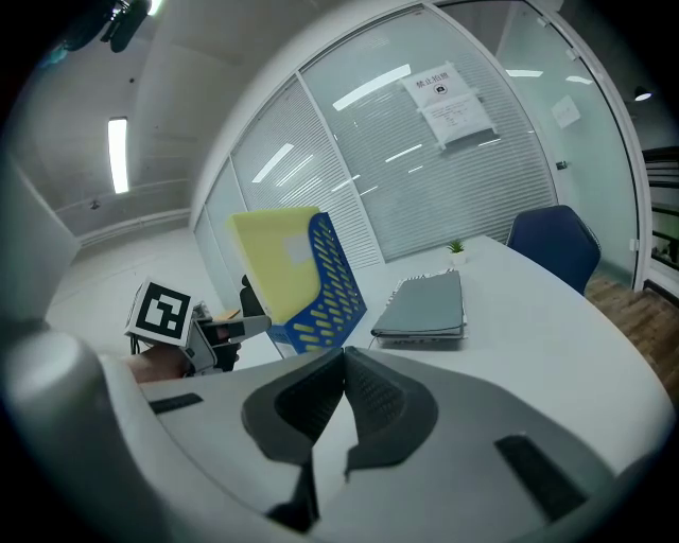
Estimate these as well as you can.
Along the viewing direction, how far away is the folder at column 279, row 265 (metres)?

0.277 metres

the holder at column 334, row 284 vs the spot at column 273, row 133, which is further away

The spot at column 273, row 133

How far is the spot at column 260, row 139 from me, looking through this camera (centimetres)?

108.5 centimetres

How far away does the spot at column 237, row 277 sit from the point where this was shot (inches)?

74.9 inches

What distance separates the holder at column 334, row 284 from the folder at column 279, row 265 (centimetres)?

14.1 centimetres

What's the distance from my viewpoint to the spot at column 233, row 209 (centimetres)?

150.9 centimetres

